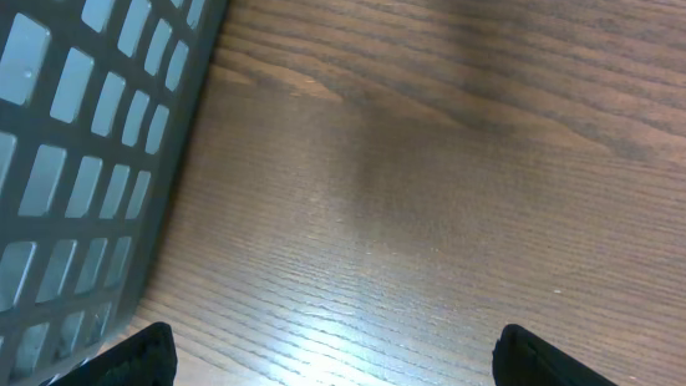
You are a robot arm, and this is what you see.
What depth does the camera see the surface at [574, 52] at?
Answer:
Roughly 245 mm.
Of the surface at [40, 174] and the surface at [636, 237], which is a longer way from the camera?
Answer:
The surface at [636, 237].
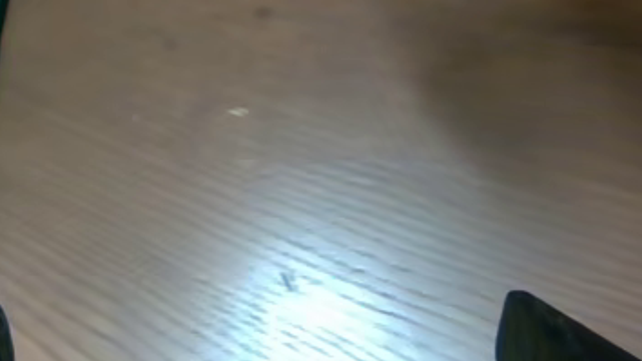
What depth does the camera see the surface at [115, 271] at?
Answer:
Roughly 226 mm.
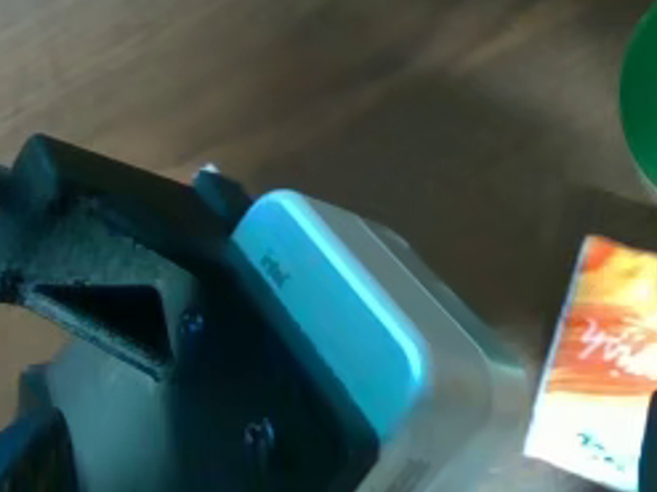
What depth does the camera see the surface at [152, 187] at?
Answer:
Roughly 118 mm.
